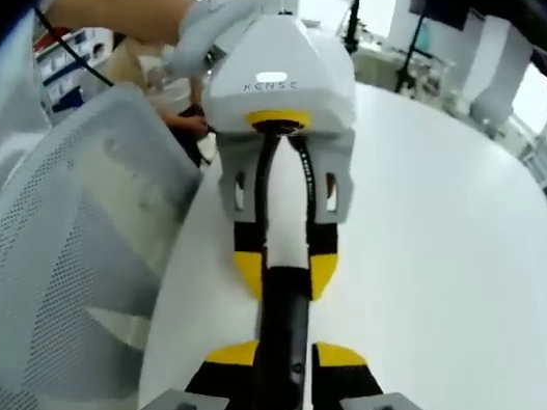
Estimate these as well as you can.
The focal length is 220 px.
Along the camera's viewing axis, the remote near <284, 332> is 14 cm out.
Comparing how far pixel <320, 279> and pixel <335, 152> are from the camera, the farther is pixel <320, 279>.
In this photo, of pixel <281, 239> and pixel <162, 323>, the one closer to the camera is pixel <162, 323>.
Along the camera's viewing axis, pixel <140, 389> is 11 cm out.
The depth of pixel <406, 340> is 14 cm.
